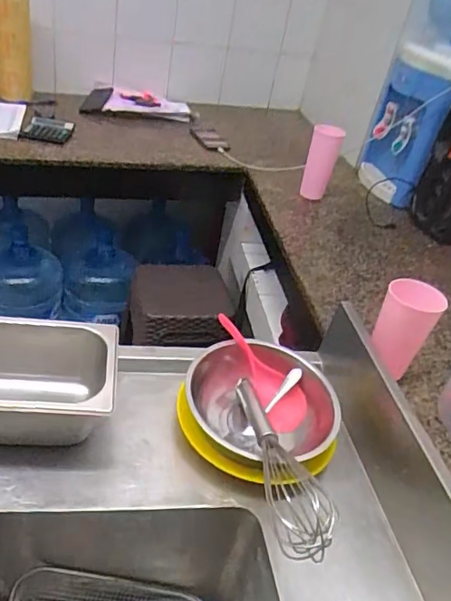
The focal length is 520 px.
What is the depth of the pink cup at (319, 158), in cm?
132.9
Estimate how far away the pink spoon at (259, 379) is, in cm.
74.2
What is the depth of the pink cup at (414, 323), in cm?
76.9
